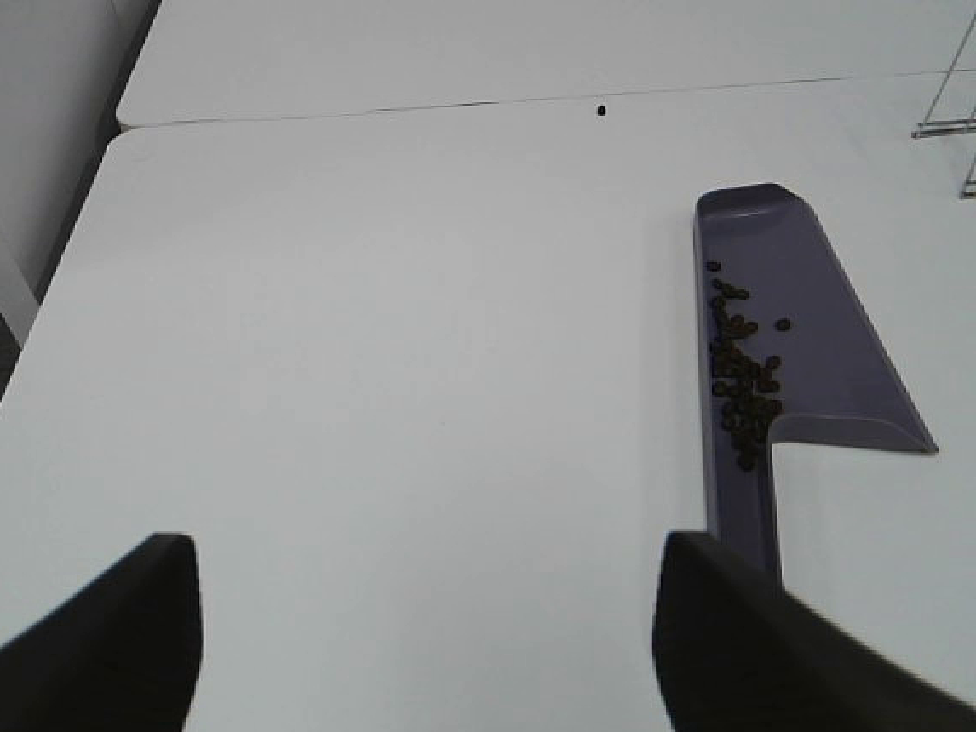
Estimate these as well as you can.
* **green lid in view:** 0.
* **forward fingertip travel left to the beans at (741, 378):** 339 millimetres.
